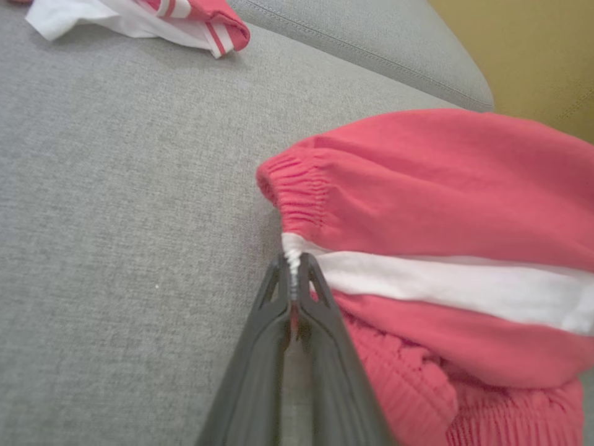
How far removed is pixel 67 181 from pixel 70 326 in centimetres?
6.1

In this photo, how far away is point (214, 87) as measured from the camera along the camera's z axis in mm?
189

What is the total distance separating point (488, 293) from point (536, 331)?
0.079 ft

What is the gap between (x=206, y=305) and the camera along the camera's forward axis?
0.368ft

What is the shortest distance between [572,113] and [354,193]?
2.138 ft

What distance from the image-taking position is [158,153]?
0.144m

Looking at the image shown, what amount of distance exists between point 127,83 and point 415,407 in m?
0.200

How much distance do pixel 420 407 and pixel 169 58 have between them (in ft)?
0.739

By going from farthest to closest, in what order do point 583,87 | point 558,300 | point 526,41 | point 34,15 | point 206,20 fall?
point 526,41, point 583,87, point 206,20, point 34,15, point 558,300

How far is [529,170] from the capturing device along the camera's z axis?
0.539 feet

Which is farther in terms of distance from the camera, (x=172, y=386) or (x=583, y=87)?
(x=583, y=87)

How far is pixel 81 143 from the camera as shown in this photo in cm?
13.3

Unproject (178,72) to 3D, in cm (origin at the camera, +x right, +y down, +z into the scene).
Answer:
(-7.3, -9.2, 18.6)

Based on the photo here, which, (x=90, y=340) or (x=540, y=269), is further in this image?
(x=540, y=269)

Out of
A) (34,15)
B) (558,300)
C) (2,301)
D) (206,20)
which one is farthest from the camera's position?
(206,20)

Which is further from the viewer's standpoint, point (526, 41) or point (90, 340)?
point (526, 41)

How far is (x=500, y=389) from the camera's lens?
4.36 inches

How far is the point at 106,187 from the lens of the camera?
0.409ft

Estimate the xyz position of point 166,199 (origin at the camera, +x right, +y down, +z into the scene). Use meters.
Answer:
(-0.057, -0.010, 0.131)

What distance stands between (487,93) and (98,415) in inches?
29.11

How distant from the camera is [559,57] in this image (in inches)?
21.35

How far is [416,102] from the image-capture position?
11.87 inches

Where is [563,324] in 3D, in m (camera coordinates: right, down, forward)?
(0.112, 0.043, 0.123)
